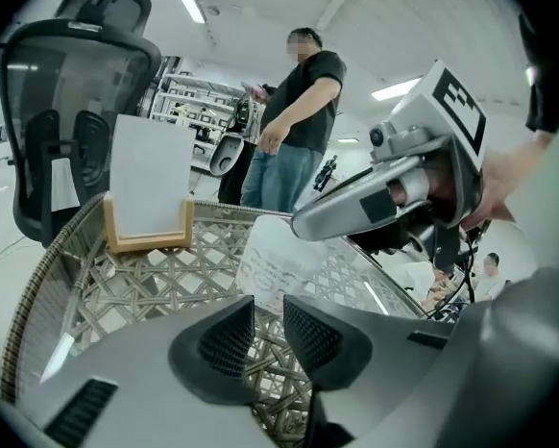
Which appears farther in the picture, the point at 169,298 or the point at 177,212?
the point at 177,212

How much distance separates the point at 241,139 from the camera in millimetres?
1234

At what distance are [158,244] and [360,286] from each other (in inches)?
14.34

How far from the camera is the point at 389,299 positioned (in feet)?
0.867

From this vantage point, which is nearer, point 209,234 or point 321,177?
point 209,234

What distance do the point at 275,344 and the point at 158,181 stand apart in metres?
0.218

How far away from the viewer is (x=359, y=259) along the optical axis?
1.247 ft

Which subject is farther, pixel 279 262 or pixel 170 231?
pixel 170 231

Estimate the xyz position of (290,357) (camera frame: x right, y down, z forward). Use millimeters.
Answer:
(13, 132, 114)

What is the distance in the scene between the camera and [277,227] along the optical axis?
0.428 feet

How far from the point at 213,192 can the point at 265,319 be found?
88.68 inches

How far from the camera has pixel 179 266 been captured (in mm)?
152

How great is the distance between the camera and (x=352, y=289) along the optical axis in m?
0.254

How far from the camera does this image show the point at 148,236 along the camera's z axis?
13.7 centimetres

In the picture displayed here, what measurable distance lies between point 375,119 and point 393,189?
13.371 ft

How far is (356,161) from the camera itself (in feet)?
15.059

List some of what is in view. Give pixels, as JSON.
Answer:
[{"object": "standing person", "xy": [299, 123]}]

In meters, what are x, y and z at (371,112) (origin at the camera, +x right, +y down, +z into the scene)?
(2.244, -2.652, 2.679)
